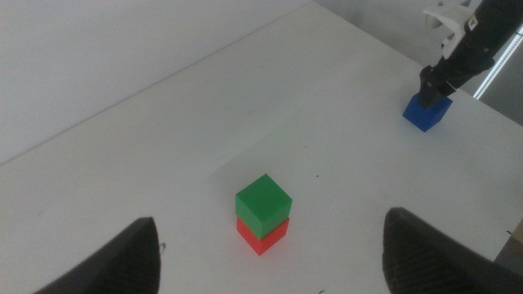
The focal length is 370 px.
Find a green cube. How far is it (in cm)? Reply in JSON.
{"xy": [264, 202], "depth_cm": 43.1}
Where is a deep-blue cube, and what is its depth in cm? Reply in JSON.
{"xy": [423, 118], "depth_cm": 63.5}
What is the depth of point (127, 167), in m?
0.607
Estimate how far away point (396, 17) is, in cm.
89.2
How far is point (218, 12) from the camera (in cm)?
69.9
